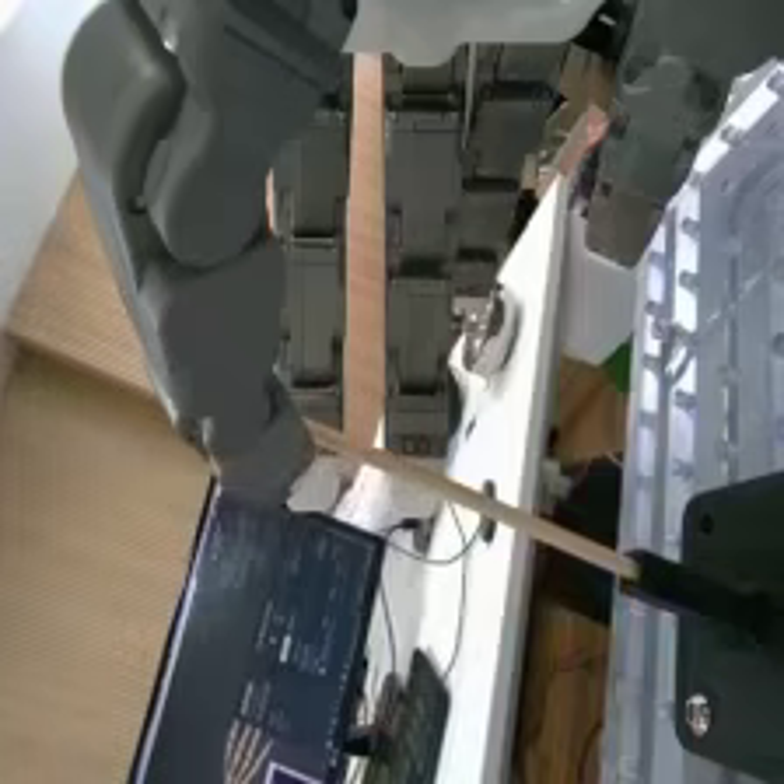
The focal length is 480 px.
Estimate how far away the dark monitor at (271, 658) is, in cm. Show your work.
True size ≈ 31.8 cm
Edge pixels: (172, 636), (360, 678)
Size in the image = √((360 − 172)² + (678 − 636)²) = 193 px
Distance from the camera = focal length × true size ÷ size in the image = 480 × 31.8 ÷ 193 = 79.1 cm
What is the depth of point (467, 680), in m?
0.54
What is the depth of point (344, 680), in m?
0.78
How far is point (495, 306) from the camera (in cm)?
68.4
